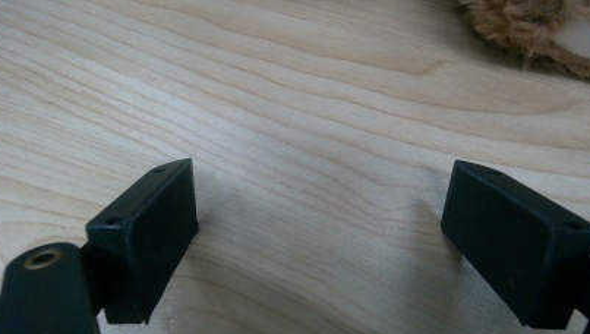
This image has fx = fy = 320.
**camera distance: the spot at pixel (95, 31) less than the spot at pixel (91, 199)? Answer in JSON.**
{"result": false}

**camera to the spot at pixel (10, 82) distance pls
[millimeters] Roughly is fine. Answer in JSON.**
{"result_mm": 129}

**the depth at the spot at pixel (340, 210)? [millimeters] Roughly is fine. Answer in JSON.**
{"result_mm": 106}

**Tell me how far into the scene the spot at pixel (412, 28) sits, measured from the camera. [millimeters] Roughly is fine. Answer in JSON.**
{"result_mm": 146}

